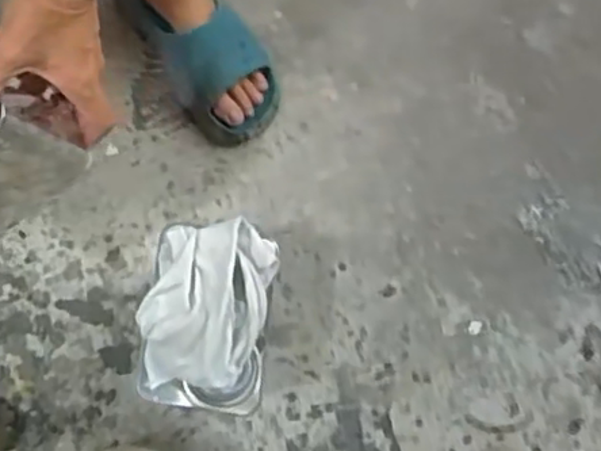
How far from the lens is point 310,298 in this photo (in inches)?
36.75

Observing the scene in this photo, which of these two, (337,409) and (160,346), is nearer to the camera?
(160,346)

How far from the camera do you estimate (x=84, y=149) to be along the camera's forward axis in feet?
1.813

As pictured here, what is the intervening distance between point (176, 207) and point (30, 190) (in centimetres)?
38.7

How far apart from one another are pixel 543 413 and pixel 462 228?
0.757 ft

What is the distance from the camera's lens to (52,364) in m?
0.848

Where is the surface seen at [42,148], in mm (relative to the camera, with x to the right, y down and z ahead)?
(-178, -53, 514)

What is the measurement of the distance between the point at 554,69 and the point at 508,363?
14.94 inches

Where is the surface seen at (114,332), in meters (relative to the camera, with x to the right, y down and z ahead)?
(-0.214, 0.123, 0.871)

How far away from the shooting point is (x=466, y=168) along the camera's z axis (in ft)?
3.292

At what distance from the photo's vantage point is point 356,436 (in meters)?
0.898

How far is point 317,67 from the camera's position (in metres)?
0.980

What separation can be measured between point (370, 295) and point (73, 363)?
1.167ft

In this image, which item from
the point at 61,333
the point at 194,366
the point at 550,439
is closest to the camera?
the point at 194,366

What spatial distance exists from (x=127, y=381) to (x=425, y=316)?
14.08 inches

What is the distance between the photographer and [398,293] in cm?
95.1

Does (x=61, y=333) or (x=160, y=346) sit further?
(x=61, y=333)

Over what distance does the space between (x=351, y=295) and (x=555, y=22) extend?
0.457 metres

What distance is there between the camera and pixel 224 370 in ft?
2.050

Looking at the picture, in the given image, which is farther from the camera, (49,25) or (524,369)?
(524,369)

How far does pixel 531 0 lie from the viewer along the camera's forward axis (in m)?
1.058

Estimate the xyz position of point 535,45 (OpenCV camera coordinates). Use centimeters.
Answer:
(29.6, -23.2, 104.3)

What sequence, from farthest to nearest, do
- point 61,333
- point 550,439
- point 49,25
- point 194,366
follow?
point 550,439 → point 61,333 → point 194,366 → point 49,25
